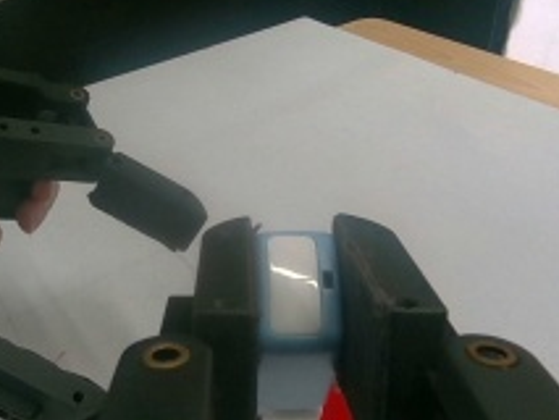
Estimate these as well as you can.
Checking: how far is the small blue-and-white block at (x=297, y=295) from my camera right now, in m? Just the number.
0.091
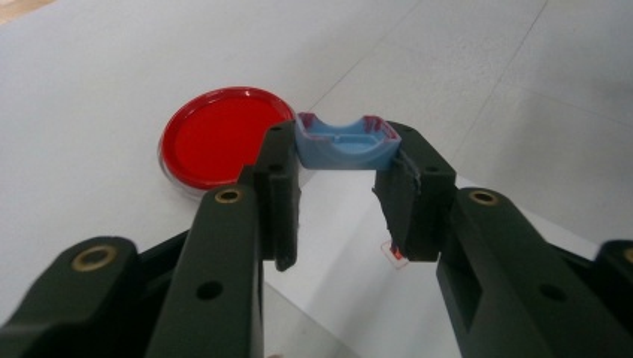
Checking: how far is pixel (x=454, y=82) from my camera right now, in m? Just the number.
0.223
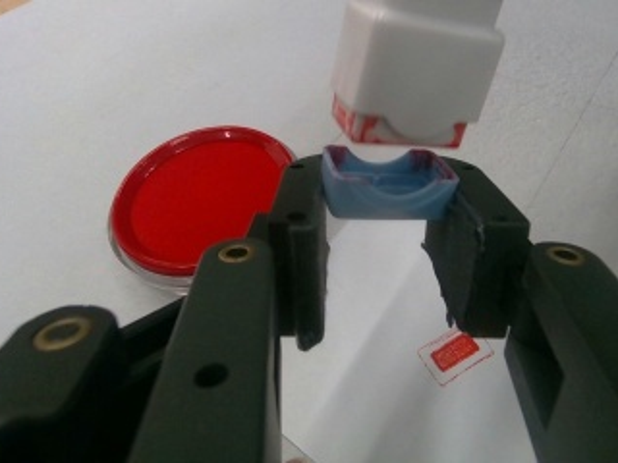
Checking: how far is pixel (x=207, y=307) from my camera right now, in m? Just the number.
0.064
